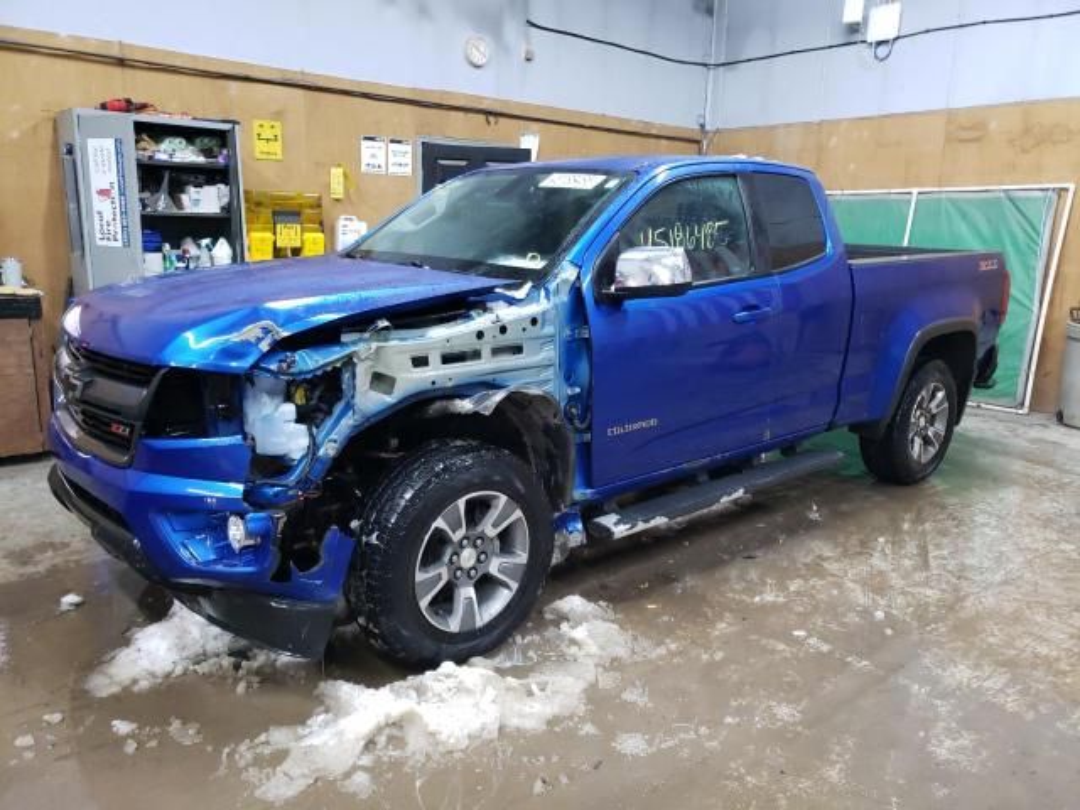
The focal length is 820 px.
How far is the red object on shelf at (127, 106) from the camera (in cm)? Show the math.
Opposite edges: (98, 105), (156, 109)
Real span: about 38.6 cm
Span in pixels = sqrt((156 - 98)^2 + (109 - 105)^2) = 58 px
Depth = focal length * real span / span in pixels = 820 * 38.6 / 58 = 545.7 cm
